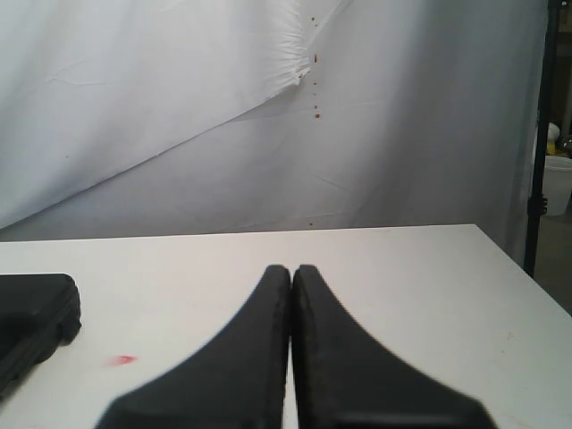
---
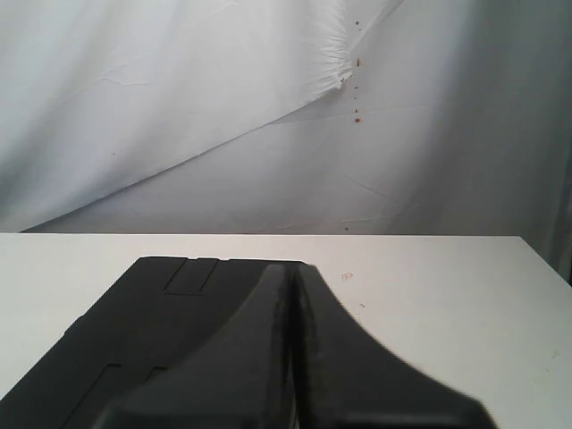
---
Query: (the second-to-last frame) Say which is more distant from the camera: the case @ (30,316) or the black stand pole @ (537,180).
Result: My answer is the black stand pole.
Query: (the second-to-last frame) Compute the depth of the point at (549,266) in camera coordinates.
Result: About 106.1 centimeters from the camera.
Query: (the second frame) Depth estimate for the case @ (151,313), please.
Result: I'd estimate 42.2 centimeters.
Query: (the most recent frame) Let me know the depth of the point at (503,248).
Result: Its depth is about 66.5 centimeters.
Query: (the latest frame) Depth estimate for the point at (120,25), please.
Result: I'd estimate 86.2 centimeters.
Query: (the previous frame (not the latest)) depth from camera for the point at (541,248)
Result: 109.3 centimeters or so.
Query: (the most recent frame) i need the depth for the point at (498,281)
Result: Approximately 57.5 centimeters.
